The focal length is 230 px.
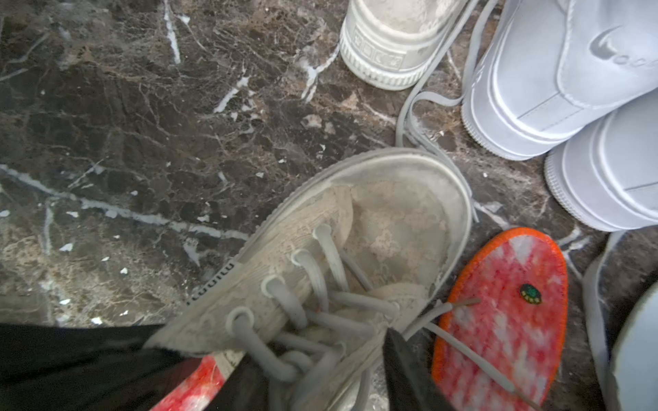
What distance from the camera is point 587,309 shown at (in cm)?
16.7

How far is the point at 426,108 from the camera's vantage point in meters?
0.194

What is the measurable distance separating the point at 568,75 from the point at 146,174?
27.1 centimetres

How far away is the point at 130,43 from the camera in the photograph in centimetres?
19.6

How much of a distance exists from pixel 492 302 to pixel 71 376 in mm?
203

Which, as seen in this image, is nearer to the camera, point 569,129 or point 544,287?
point 569,129

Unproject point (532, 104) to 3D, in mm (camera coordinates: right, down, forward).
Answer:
(125, -60, 139)

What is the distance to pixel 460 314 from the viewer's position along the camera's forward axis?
0.157 metres

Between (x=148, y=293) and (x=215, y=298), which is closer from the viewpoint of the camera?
(x=215, y=298)

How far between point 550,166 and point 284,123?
0.210 metres

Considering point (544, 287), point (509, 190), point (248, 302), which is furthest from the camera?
point (509, 190)

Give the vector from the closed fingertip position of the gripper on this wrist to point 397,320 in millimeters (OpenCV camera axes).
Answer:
(32, -4, 10)

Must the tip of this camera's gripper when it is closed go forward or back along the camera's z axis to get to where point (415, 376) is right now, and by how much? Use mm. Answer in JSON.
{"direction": "back", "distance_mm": 27}

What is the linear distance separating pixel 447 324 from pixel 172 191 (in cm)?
21.8

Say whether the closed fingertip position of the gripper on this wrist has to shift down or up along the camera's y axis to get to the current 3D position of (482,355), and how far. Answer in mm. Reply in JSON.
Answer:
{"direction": "down", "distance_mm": 34}

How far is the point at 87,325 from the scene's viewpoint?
157 millimetres

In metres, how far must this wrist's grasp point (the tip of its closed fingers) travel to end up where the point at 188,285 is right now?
0.120

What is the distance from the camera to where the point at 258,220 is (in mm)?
173

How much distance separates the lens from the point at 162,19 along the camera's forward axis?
201 millimetres

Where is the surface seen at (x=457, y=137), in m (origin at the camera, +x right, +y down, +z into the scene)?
(0.109, -0.056, 0.191)

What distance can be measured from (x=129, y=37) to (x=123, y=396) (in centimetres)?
25.6

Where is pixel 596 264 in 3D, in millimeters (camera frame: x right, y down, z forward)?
(202, 37, 171)

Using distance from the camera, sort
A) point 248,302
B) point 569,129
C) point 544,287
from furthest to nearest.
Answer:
1. point 544,287
2. point 569,129
3. point 248,302

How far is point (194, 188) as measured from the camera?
0.578 ft

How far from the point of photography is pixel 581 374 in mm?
162

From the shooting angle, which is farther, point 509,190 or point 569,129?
point 509,190

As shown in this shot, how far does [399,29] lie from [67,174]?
0.260 m
